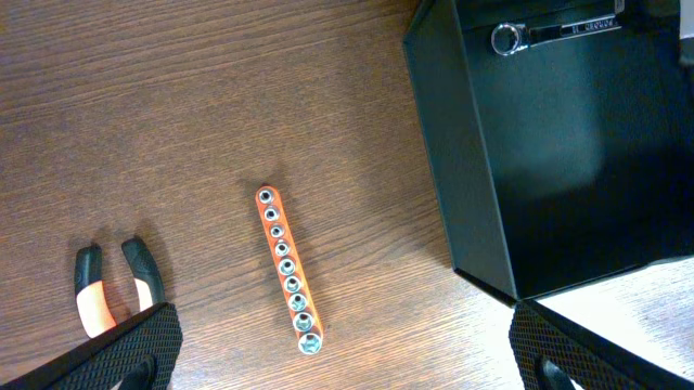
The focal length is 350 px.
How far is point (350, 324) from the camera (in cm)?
26.6
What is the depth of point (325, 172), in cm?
26.1
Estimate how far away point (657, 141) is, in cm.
28.1
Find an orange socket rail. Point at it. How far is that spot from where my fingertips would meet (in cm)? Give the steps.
Where the fingertips would meet: pixel (344, 320), depth ≈ 9.5 cm
Orange socket rail: pixel (268, 200), depth ≈ 24.1 cm
Forward = object depth - fingertip depth = 24.1 - 9.5 = 14.6 cm
Right of the fingertips ≈ -5.4 cm
Down from the fingertips ≈ -3.0 cm
Distance = sqrt(forward^2 + right^2 + down^2) = sqrt(14.6^2 + (-5.4)^2 + (-3.0)^2) = 15.9 cm
